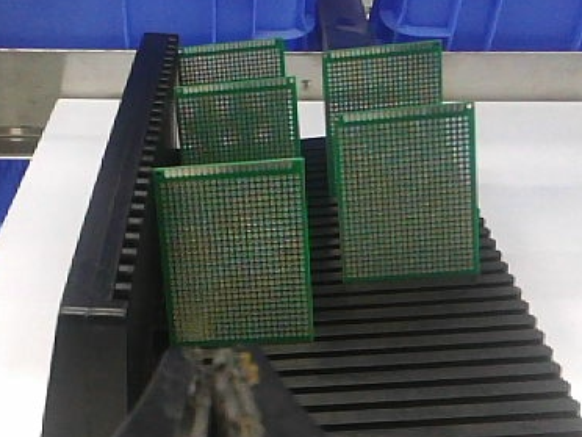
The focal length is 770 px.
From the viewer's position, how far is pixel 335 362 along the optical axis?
0.305 m

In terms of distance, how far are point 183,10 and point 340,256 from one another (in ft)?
0.875

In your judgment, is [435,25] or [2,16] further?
[435,25]

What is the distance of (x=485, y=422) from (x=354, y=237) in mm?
96

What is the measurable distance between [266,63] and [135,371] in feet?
0.744

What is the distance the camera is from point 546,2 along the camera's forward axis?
1.863 ft

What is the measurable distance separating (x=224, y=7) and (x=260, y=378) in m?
0.471

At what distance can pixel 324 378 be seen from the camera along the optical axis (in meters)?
0.299

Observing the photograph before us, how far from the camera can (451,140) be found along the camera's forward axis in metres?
0.336

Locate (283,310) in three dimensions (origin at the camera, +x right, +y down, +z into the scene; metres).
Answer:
(-0.003, 0.037, 0.312)

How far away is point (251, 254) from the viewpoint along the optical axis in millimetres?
307

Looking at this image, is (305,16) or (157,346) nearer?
(157,346)

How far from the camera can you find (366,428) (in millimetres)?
279

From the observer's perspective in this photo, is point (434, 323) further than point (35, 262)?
No

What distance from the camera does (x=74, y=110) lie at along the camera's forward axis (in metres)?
0.547

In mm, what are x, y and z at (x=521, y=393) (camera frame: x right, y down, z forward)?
(83, 64, 290)

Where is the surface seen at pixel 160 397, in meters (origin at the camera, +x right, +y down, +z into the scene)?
(-0.018, 0.024, 0.103)

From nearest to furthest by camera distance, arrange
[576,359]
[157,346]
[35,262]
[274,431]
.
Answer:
[274,431]
[157,346]
[576,359]
[35,262]

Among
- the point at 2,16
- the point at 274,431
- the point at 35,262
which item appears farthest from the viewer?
the point at 2,16

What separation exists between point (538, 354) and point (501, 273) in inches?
1.99

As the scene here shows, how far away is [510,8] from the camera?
1.863 feet

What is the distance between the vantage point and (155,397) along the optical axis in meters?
0.103

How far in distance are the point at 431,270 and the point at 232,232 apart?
94 mm
